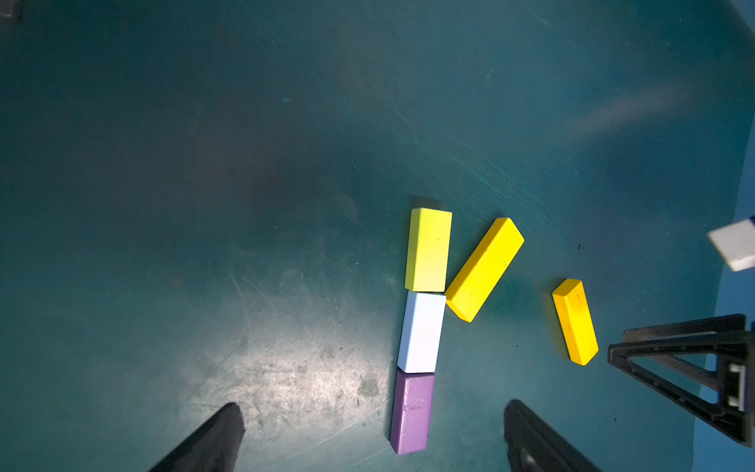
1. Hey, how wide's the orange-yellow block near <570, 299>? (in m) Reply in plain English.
Roughly 0.034 m.
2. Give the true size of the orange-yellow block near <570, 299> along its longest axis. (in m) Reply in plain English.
I'd guess 0.094 m.
